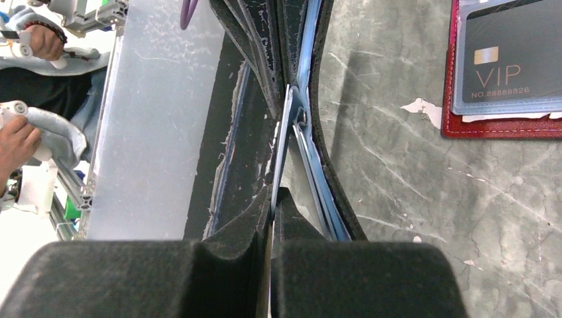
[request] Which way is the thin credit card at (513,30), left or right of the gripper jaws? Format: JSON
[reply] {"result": "right"}
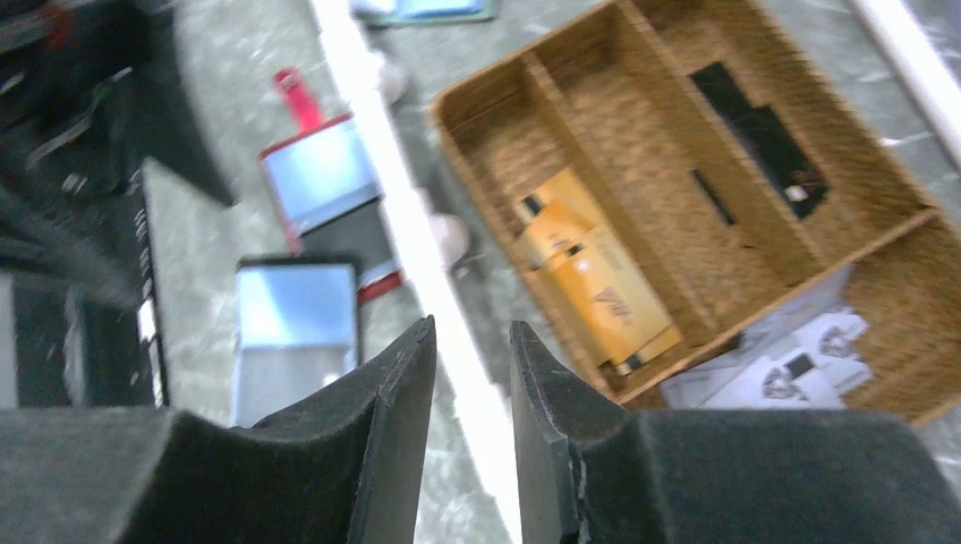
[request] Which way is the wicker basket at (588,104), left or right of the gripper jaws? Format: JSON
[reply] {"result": "right"}
